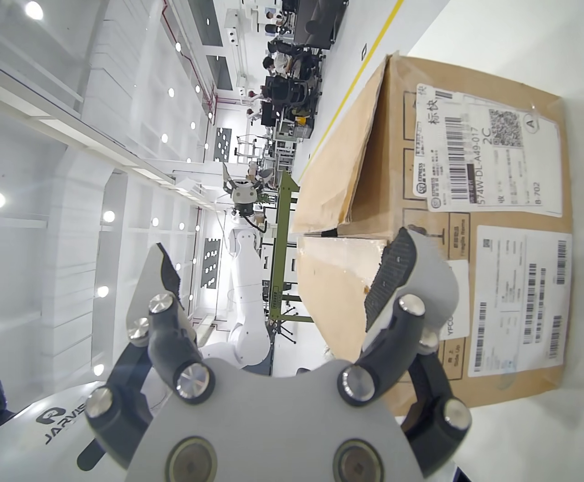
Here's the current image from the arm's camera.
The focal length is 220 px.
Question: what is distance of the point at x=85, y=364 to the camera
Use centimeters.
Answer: 421.0 cm

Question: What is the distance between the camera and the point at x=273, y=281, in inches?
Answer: 41.1 in

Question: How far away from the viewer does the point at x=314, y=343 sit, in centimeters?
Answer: 302.2 cm

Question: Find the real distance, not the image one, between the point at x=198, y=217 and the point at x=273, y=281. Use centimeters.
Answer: 707.8 cm

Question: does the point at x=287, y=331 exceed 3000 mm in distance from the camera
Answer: Yes

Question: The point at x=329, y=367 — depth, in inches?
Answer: 2.4 in

